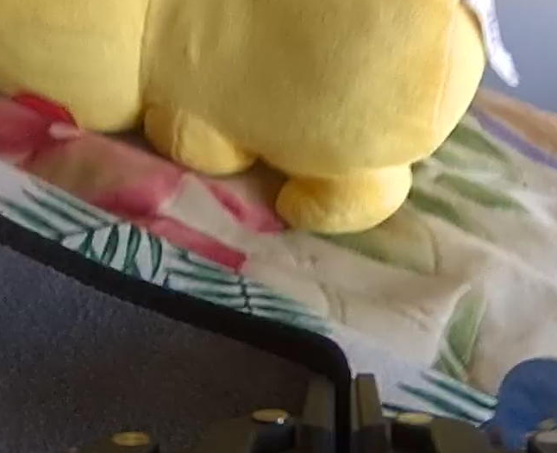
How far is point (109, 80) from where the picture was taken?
362 mm

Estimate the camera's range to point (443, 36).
319 mm

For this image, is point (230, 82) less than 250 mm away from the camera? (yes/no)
No

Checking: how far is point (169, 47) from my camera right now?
355 mm

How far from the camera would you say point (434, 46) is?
319 mm

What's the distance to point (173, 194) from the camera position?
352 mm

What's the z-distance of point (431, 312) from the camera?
333 mm

